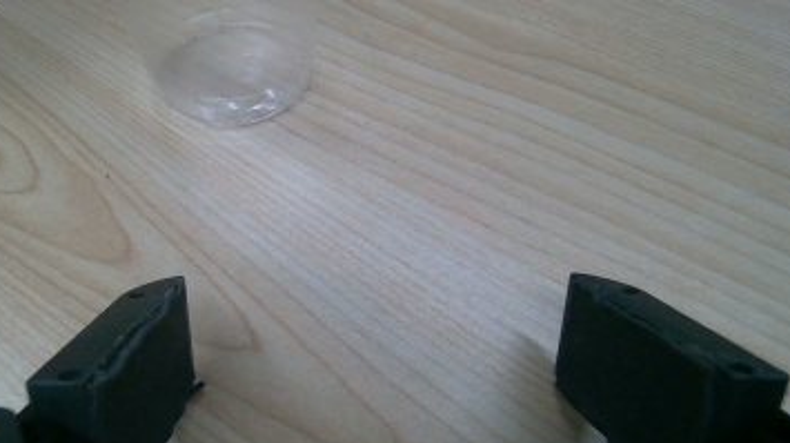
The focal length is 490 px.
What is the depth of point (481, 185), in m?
0.128
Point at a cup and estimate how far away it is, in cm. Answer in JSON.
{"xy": [228, 50], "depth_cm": 15.1}
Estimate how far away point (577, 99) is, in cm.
14.4
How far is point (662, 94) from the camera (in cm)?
14.5
